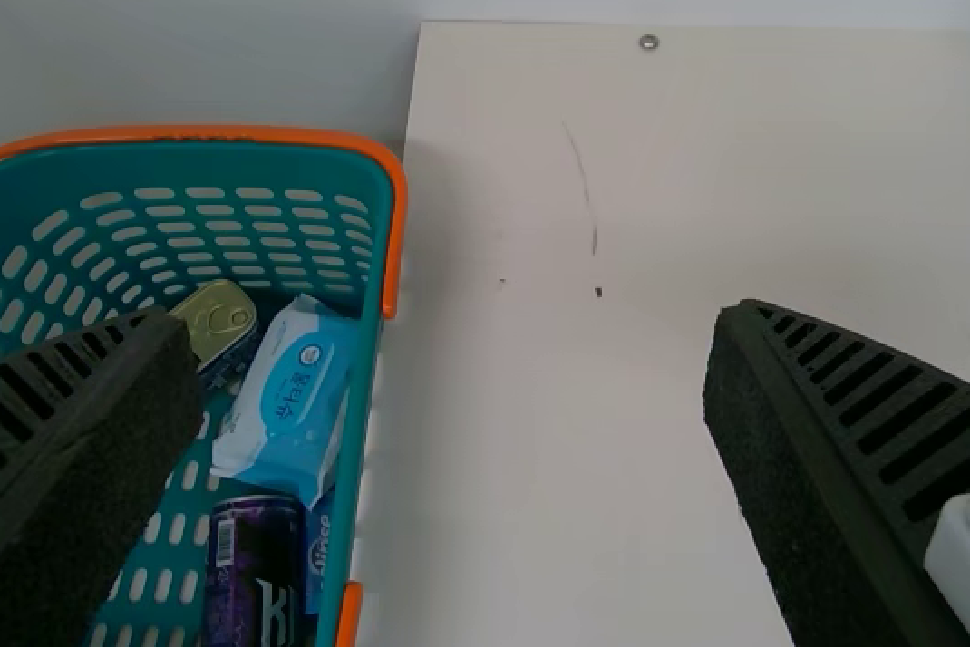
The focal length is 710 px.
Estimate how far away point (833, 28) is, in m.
0.53
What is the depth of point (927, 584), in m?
0.07
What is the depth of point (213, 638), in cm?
41.7
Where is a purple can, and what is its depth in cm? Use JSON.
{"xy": [254, 600], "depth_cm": 42.4}
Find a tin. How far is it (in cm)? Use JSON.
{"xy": [218, 318], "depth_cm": 52.4}
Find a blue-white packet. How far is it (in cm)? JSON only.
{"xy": [292, 401], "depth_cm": 49.0}
